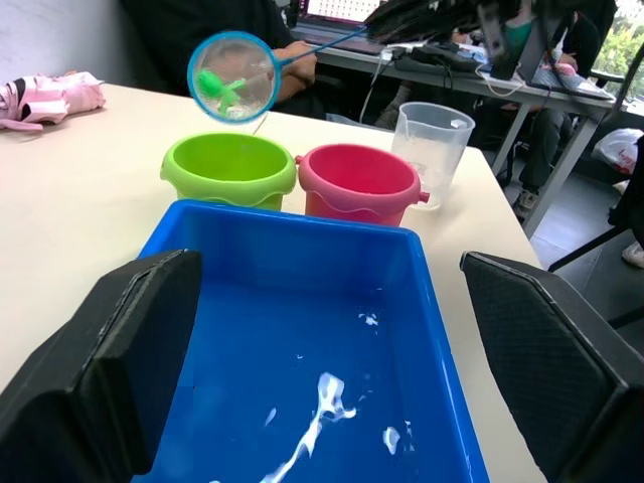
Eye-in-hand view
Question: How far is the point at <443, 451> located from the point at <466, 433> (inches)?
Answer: I'd say 0.7 in.

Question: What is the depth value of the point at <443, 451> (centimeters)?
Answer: 18.6 cm or so.

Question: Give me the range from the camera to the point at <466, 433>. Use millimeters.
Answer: It's 175 mm away.

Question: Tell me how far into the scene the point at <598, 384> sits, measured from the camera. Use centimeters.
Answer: Close to 5.6 cm.

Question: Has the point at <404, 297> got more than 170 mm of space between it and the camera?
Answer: yes

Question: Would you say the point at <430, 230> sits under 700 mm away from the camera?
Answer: yes

